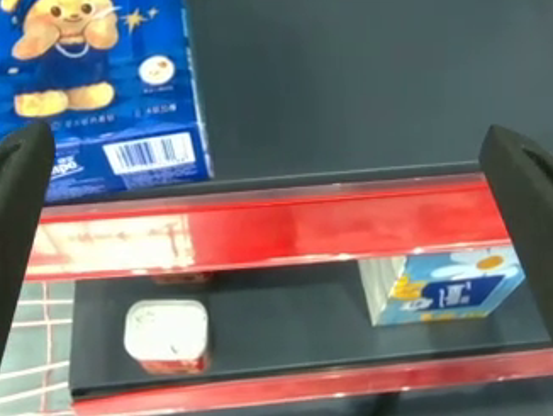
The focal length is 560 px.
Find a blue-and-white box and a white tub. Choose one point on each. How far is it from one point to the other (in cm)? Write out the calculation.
Blue-and-white box: pixel (446, 287), depth ≈ 56.8 cm
White tub: pixel (167, 337), depth ≈ 58.3 cm
Difference in the image plane ≈ 29.4 cm
Depth difference = 58.3 - 56.8 = 1.5 cm
Total distance = sqrt(difference in the image plane^2 + depth difference^2) = sqrt(29.4^2 + 1.5^2) = 29.4 cm
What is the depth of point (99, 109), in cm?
24.8
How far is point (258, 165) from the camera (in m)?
0.28
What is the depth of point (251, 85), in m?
0.31
